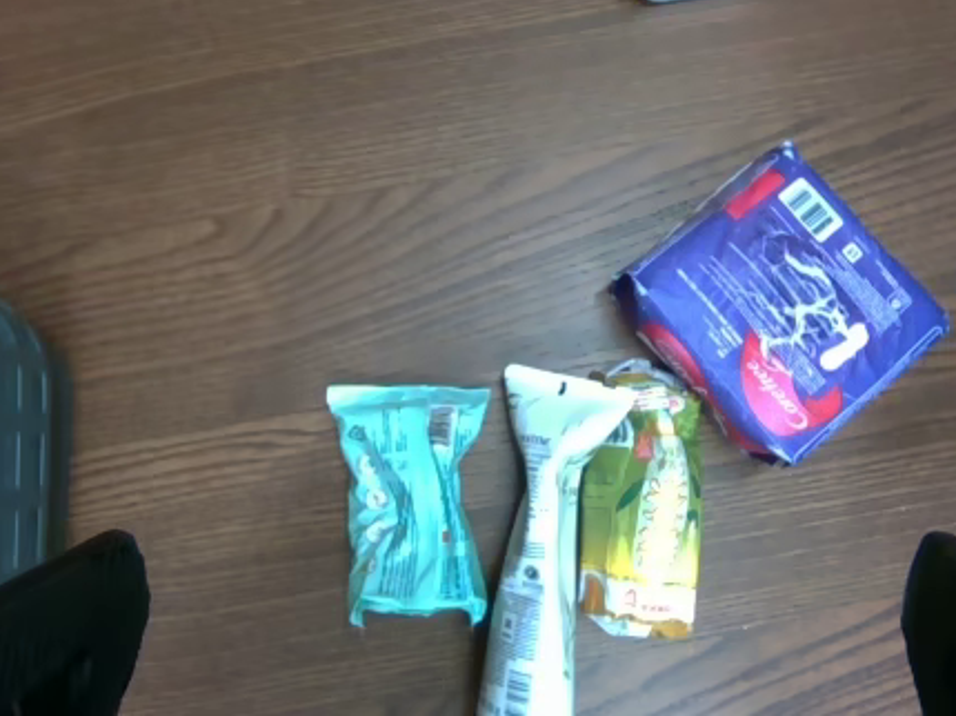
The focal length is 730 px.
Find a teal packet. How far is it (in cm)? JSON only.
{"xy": [410, 505], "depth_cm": 37.5}
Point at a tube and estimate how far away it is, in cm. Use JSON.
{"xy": [543, 539], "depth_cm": 34.6}
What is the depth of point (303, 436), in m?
0.408
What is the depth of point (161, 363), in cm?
41.4
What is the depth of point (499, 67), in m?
0.448
